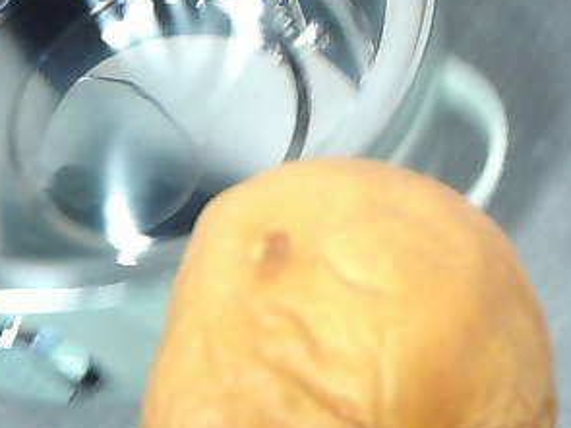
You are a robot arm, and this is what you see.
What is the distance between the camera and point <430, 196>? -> I'd say 10.9 cm.
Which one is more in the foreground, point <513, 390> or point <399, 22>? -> Point <513, 390>, I think.
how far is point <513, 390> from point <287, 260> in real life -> About 2.9 cm, straight-line.
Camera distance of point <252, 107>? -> Its depth is about 39.3 cm.
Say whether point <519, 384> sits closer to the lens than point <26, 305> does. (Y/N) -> Y
